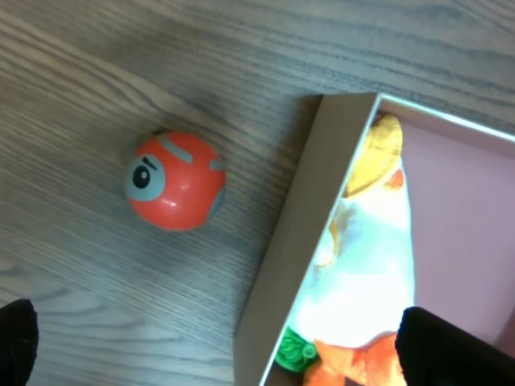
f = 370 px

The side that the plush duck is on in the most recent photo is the right.
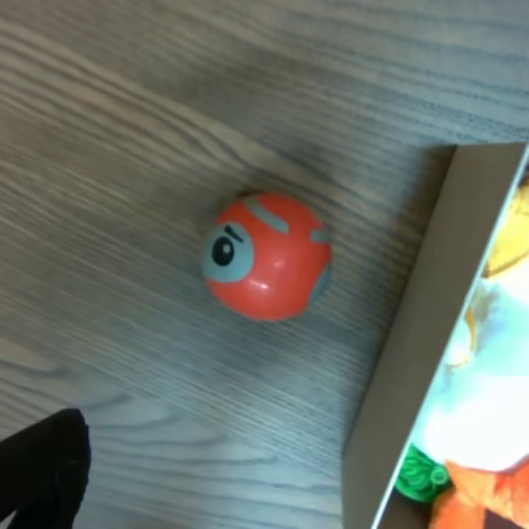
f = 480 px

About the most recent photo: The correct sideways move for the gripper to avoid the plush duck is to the left.
